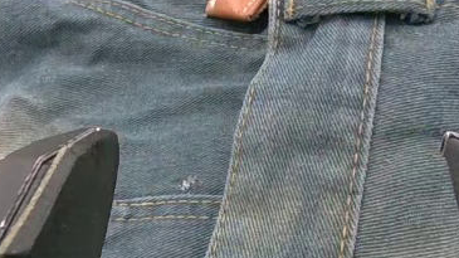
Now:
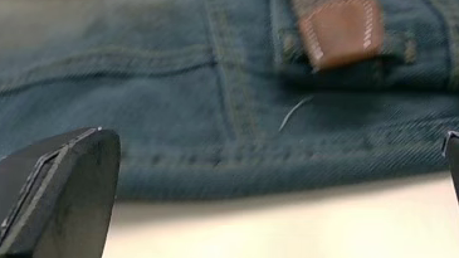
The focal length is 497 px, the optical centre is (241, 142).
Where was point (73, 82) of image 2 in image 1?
out of view
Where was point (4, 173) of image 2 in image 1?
on the gripper
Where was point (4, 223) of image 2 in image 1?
on the gripper
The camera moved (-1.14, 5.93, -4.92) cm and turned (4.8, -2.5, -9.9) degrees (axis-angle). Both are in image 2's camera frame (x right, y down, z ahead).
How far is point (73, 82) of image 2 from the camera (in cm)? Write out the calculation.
Same point in image 1: out of view, so can't triangulate
Depth ≈ 21.3 cm
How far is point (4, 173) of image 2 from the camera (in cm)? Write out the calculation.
Same point in image 1: it moves with the camera, so can't triangulate
Depth ≈ 7.1 cm
